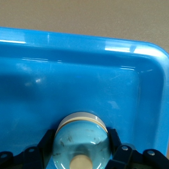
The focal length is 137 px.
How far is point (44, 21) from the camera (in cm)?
14.3
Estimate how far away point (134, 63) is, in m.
0.13
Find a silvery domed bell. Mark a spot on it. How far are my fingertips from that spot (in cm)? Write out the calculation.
Where the fingertips would meet: at (81, 134), depth: about 16.4 cm
Silvery domed bell: at (81, 140), depth: about 12.0 cm
Ahead = object depth - fingertip depth = 12.0 - 16.4 = -4.4 cm
Right of the fingertips: about 0.3 cm
Down from the fingertips: about -1.0 cm
Straight-line distance = sqrt(ahead^2 + right^2 + down^2) = sqrt((-4.4)^2 + 0.3^2 + (-1.0)^2) = 4.5 cm
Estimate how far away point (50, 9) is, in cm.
14.2
